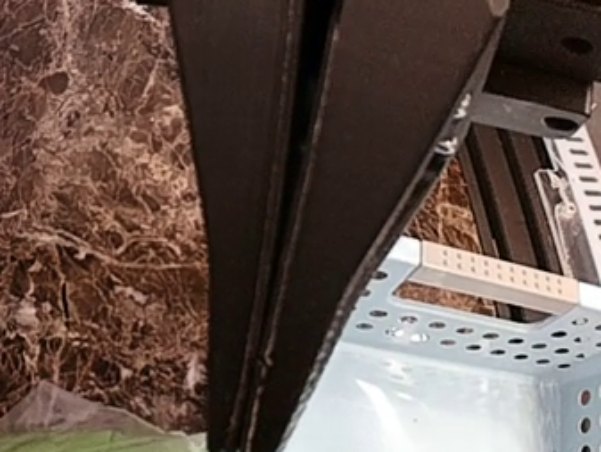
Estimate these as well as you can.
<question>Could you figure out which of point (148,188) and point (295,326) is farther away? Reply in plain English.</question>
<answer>Of the two, point (148,188) and point (295,326), the farther is point (148,188).</answer>
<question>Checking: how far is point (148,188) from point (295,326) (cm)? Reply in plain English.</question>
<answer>The straight-line distance between point (148,188) and point (295,326) is 23.2 centimetres.</answer>
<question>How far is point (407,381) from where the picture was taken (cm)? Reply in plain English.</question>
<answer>Point (407,381) sits 29.3 centimetres from the camera.</answer>
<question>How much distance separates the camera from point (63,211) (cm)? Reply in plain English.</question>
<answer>Point (63,211) appears at a camera distance of 28.1 centimetres.</answer>
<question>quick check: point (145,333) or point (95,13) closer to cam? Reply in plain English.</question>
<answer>Between point (95,13) and point (145,333), the nearer to the camera turns out to be point (145,333).</answer>
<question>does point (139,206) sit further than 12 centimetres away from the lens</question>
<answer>yes</answer>
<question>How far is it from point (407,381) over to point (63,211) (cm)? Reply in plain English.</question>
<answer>From point (407,381) to point (63,211) it is 18.8 centimetres.</answer>
